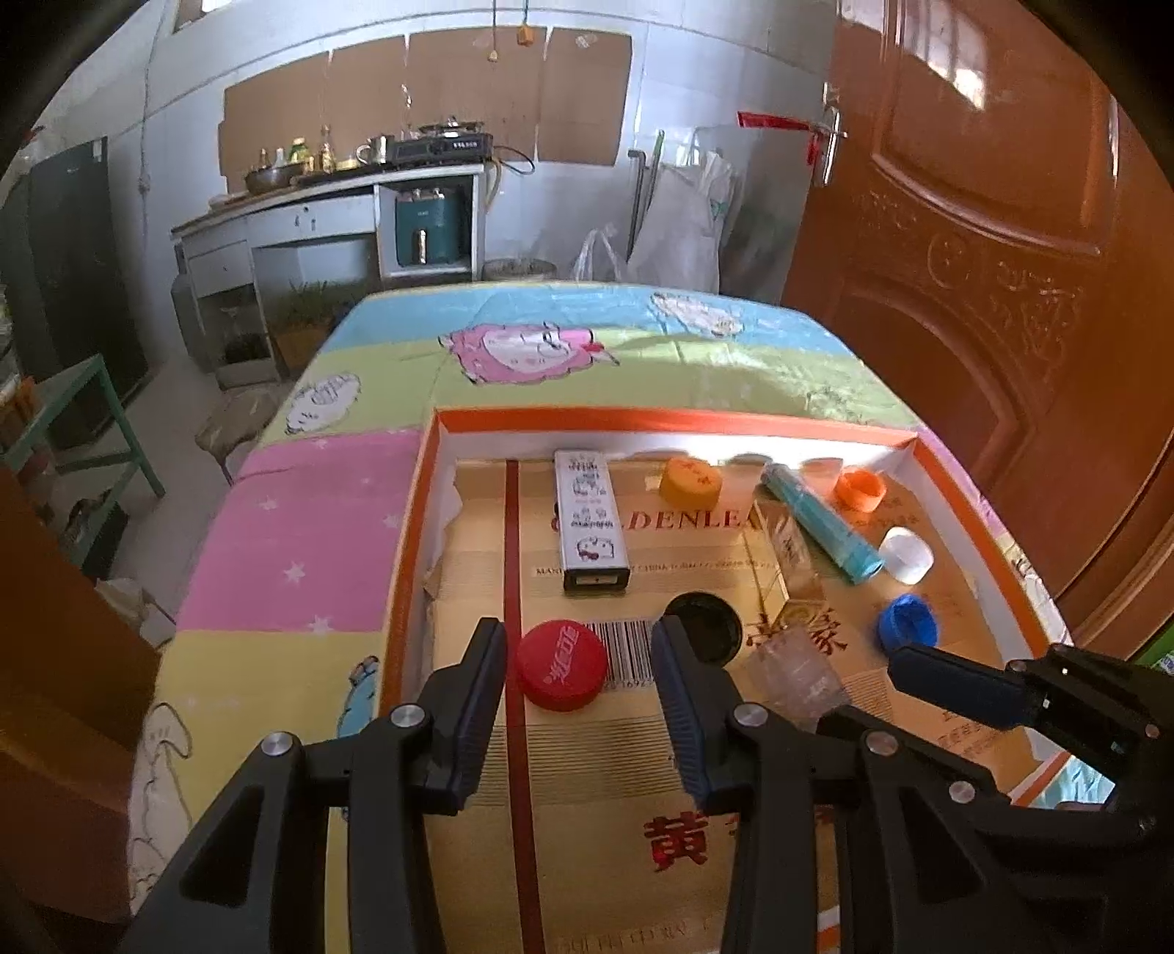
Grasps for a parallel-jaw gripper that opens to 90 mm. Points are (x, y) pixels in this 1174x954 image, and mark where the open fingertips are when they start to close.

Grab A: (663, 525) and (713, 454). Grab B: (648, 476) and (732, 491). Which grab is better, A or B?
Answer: B

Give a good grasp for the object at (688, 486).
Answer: [[649, 475], [732, 492]]

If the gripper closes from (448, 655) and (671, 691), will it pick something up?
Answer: Yes

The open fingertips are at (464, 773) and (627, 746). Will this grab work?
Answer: No

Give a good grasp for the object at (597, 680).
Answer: [[483, 658], [636, 677]]

